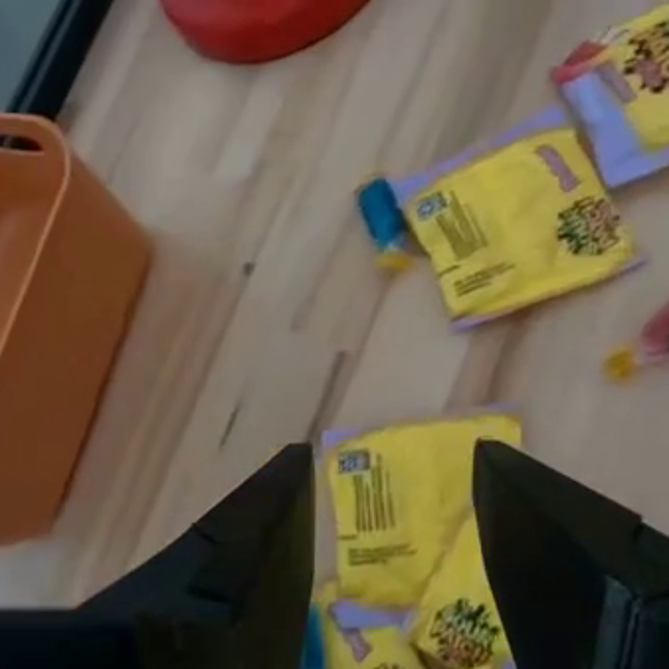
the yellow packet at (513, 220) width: 7 cm
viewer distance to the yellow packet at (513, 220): 26 cm
